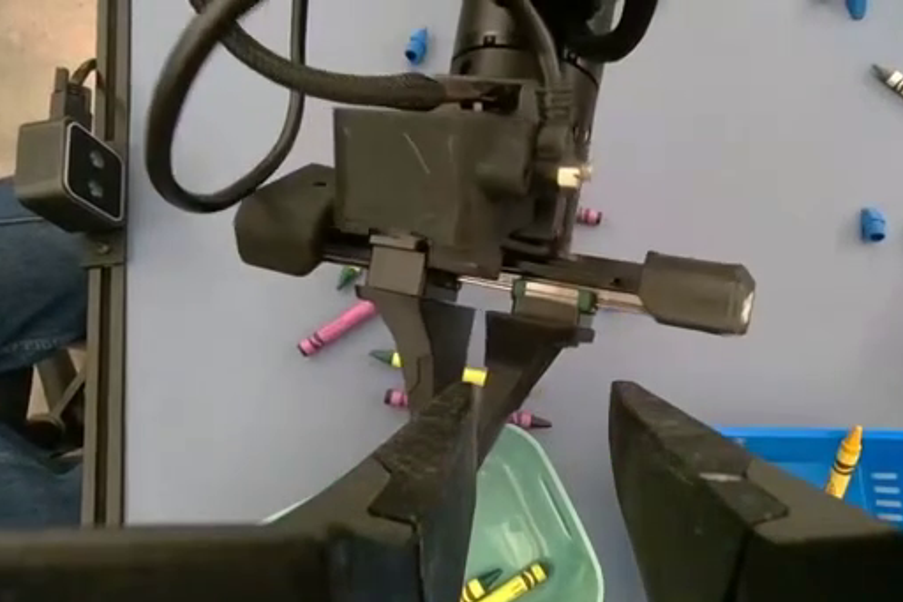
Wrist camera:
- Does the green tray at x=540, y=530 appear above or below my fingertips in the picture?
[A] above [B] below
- B
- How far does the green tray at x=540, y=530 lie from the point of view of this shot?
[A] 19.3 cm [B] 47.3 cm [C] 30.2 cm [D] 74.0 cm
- C
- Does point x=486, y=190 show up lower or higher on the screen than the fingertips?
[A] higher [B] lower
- A
